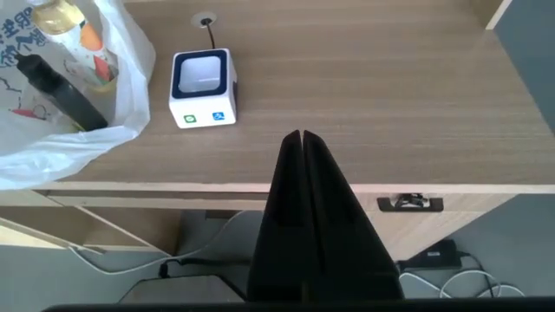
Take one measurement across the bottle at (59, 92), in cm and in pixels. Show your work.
Real size ≈ 3.7 cm
Edges: (51, 102), (68, 82)
Size in the image = √((68 - 51)² + (102 - 82)²) = 26 px
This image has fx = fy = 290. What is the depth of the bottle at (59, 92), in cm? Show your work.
Depth = focal length × real size / size in the image = 290 × 3.7 / 26 = 41.3 cm
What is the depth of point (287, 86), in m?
0.511
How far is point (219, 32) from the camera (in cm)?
60.5
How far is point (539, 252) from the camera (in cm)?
102.3
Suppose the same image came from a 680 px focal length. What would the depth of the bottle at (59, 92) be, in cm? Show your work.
Depth = focal length × real size / size in the image = 680 × 3.7 / 26 = 96.8 cm
